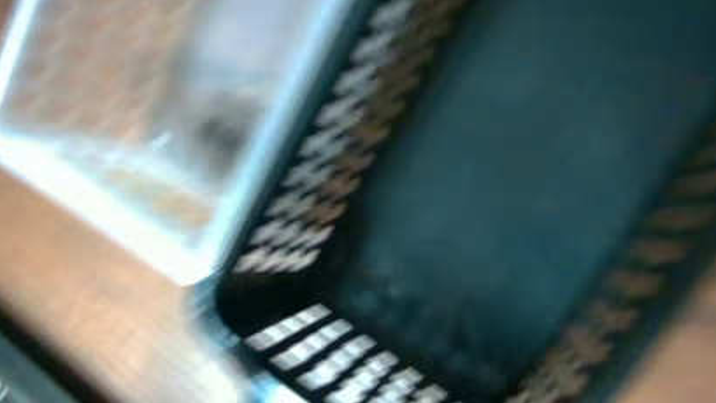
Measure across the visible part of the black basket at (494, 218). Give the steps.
Real size ≈ 12.6 cm
Edge pixels: (360, 13), (704, 265)
Size in pixels = √((704 - 360)² + (265 - 13)²) = 426 px
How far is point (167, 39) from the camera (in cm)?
28.5
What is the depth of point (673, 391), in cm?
22.7
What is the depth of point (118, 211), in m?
0.208
